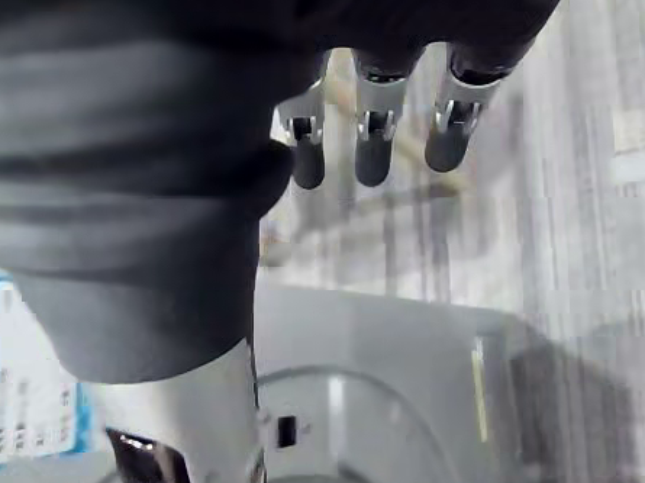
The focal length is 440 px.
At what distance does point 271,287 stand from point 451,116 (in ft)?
0.544

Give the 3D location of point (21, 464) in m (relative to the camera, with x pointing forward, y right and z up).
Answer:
(0.149, -0.107, -0.079)

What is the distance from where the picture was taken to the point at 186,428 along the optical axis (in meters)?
0.062

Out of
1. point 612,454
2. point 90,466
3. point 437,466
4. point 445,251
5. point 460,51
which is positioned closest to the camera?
point 460,51

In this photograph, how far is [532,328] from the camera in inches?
22.85

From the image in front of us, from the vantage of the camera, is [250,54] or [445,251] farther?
[445,251]

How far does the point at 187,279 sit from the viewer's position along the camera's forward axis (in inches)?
2.18

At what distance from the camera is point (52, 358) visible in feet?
0.550

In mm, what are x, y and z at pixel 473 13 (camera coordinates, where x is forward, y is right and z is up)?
(74, 24, 36)

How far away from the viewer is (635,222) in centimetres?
53.4

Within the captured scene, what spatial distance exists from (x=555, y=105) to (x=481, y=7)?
0.639 metres

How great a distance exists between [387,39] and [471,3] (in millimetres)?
14

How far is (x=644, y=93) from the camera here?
556 millimetres

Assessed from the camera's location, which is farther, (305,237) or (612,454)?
(305,237)

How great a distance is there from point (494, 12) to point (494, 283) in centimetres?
59.7

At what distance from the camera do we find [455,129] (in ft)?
0.529

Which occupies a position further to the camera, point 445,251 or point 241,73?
point 445,251

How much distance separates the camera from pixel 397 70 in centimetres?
10.4

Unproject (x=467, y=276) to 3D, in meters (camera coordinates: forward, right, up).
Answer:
(0.649, 0.217, -0.052)

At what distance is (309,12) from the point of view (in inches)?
2.23

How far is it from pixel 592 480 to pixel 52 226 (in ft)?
2.132

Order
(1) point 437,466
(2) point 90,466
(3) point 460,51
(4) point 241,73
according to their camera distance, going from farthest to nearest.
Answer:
(1) point 437,466, (2) point 90,466, (3) point 460,51, (4) point 241,73

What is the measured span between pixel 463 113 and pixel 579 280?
504 mm
